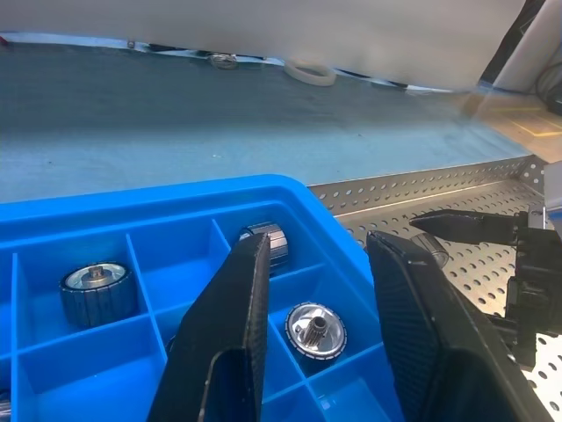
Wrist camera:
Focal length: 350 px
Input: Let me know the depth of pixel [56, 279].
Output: 18.0cm.
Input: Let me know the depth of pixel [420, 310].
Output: 7.0cm.
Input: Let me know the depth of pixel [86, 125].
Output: 34.1cm.
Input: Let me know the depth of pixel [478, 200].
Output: 42.3cm.
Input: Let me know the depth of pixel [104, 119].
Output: 35.8cm.
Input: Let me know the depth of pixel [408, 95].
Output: 69.7cm.
